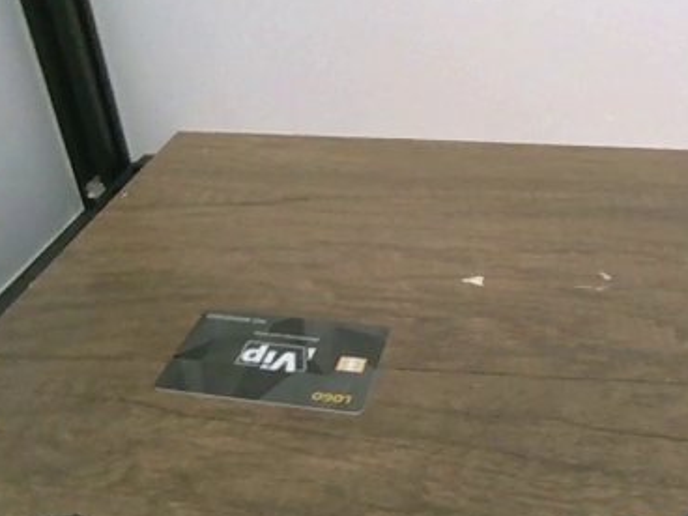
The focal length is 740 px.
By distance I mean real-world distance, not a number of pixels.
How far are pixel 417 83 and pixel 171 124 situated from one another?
17.7 centimetres

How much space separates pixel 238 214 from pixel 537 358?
198mm

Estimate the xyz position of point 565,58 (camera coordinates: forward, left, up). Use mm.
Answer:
(449, -138, 124)

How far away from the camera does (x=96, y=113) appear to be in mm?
512

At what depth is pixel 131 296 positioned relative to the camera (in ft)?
1.18

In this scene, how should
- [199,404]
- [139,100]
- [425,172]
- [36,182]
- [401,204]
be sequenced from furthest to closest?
[139,100]
[36,182]
[425,172]
[401,204]
[199,404]

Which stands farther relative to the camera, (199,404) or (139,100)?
(139,100)

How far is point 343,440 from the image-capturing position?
0.27m

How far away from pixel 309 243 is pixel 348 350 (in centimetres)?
9.3

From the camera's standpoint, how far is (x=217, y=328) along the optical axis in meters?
0.33

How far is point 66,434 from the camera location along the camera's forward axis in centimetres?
28.3

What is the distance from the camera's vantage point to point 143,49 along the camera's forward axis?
20.05 inches

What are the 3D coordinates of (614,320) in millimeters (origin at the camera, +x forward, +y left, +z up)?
(313, -120, -28)

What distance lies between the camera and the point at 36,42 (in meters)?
0.48

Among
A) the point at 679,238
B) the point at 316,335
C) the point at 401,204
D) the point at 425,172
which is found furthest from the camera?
the point at 425,172

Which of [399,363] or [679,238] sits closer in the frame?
[399,363]

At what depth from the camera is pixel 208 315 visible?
0.34 metres

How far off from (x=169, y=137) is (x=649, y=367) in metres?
0.38

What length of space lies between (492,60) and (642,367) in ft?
0.80

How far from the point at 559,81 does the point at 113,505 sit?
1.163 feet

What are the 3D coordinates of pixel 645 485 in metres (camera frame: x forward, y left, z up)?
(0.235, -0.102, -0.077)

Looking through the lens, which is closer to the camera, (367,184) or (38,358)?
(38,358)

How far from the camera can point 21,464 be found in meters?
0.27
